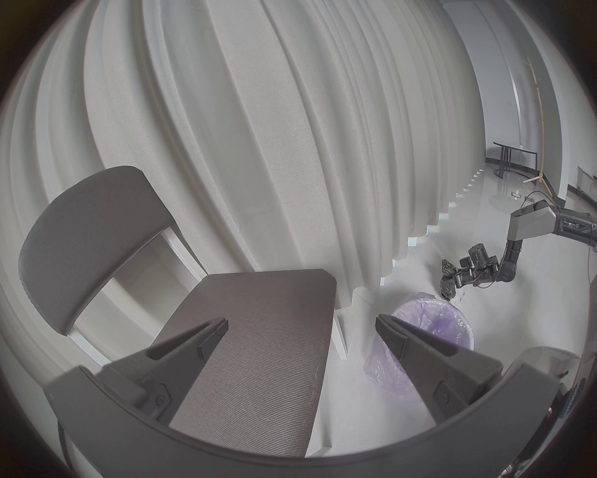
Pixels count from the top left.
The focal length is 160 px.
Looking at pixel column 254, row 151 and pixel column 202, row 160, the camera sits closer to pixel column 202, row 160.
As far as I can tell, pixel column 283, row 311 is 25.3 centimeters from the camera.
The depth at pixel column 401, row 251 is 72.1 centimeters.
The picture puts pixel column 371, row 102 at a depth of 36.0 centimeters.
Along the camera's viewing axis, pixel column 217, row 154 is 28.8 centimeters out.
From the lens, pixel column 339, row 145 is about 41.6 centimeters away.
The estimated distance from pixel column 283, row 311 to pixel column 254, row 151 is 36.6 centimeters.
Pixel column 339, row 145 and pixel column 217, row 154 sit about 32.7 centimeters from each other.
